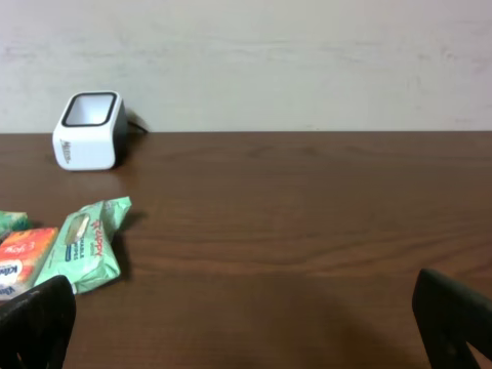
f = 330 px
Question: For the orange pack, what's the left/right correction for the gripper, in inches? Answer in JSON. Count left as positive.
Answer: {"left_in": 7.8}

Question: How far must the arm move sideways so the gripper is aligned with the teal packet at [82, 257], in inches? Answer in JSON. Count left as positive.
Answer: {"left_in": 5.4}

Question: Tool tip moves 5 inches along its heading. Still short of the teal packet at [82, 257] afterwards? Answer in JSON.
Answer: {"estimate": true}

